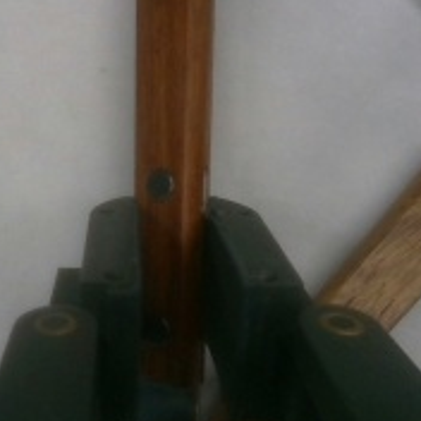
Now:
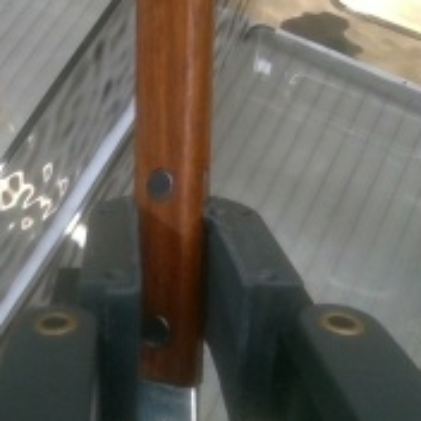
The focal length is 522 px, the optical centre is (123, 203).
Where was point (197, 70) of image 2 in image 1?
moved
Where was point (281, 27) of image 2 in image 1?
out of view
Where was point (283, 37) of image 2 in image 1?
out of view
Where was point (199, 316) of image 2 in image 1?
on the gripper
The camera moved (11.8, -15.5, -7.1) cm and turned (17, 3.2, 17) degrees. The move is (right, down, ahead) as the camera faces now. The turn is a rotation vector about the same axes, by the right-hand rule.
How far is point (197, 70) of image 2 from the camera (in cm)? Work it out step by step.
In image 1: it moved, so can't triangulate
Depth by eye: about 8.3 cm
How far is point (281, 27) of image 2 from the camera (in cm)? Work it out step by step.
In image 1: out of view, so can't triangulate
Depth by eye: about 27.7 cm
